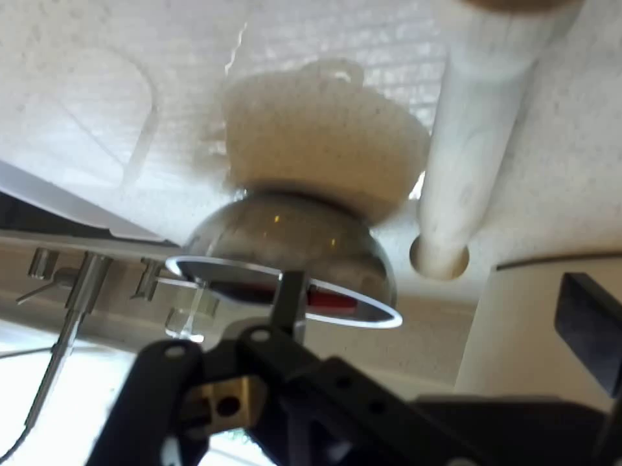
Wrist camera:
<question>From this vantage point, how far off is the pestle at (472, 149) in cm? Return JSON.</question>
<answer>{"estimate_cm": 24.6}</answer>
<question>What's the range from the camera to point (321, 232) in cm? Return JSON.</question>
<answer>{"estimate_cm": 33.0}</answer>
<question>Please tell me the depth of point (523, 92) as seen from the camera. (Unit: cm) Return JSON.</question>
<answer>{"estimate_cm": 19.9}</answer>
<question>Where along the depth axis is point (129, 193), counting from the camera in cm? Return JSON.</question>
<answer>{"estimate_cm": 49.6}</answer>
